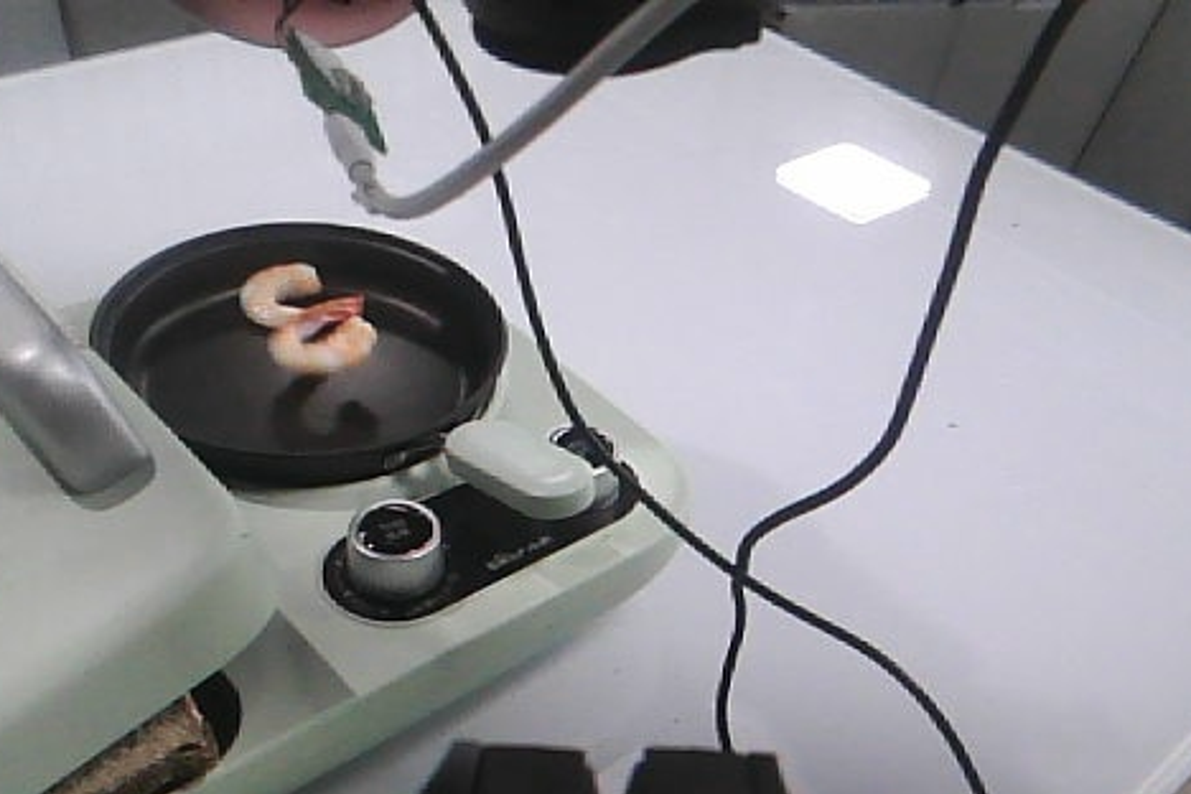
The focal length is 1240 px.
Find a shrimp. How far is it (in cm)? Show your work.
Location: (283, 281)
Edges: (244, 312), (317, 275)
Span in pixels = √((317 - 244)² + (312 - 275)²) = 82 px
Real span ≈ 3.7 cm
Distance from the camera = focal length · real span / span in pixels = 1240 · 3.7 / 82 = 56.0 cm
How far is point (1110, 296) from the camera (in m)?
0.771
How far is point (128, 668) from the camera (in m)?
0.332
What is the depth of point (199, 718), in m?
0.363
